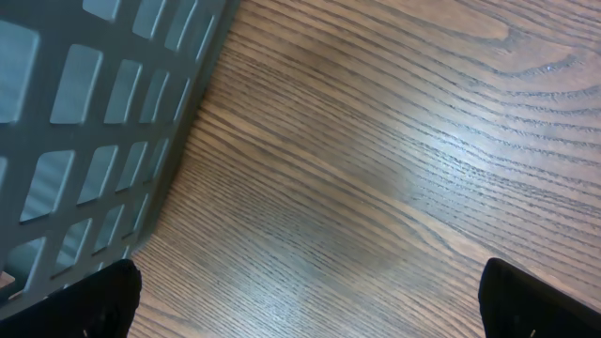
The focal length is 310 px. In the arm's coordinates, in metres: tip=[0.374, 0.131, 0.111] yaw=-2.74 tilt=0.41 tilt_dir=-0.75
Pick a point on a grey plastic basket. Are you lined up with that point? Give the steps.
Grey plastic basket: at (107, 60)
Spot straight below the gripper: (330, 205)
Offset right in the picture ≈ -0.072 m
Offset up in the picture ≈ 0.071 m
Picture right, in the arm's axes = (cos(yaw), sin(yaw)) = (cos(-2.74), sin(-2.74)) = (-0.920, -0.391)
Picture up, in the arm's axes = (-sin(yaw), cos(yaw)) = (0.391, -0.920)
Move = offset right × picture right + offset up × picture up = -0.072 × (-0.920, -0.391) + 0.071 × (0.391, -0.920) = (0.094, -0.037) m
Target = tip + move = (0.374, 0.131) + (0.094, -0.037) = (0.468, 0.094) m
Length of the move = √(0.094² + (-0.037)²) = 0.101 m
Lined up (within 0.02 m)? 0.101 ≥ 0.02, so no
